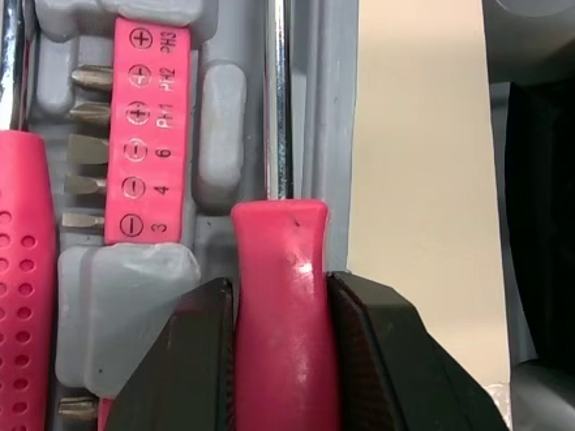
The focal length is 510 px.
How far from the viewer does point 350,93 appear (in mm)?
117

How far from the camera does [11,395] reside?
9.3 cm

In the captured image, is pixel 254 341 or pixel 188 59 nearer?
pixel 254 341

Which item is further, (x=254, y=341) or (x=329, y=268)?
(x=329, y=268)

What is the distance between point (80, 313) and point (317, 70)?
7.3 cm

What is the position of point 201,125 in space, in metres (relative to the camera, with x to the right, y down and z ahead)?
(-0.018, -0.019, 0.109)

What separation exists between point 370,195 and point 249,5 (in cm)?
5.5

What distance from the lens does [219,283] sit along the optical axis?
0.318 feet

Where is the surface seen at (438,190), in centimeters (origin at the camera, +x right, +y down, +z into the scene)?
(4.0, -0.6, 14.3)

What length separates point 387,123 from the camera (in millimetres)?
140

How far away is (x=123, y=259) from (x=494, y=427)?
70 millimetres

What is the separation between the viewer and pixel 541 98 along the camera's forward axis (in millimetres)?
276

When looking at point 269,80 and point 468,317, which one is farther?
point 468,317

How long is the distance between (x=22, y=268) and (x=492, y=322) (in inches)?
4.72

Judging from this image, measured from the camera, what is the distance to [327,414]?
0.274 feet

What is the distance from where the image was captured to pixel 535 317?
0.27 meters

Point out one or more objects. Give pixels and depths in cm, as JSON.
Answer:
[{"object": "pink-handled screwdriver", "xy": [279, 242], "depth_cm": 8.9}]

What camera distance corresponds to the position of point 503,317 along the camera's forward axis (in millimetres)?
146
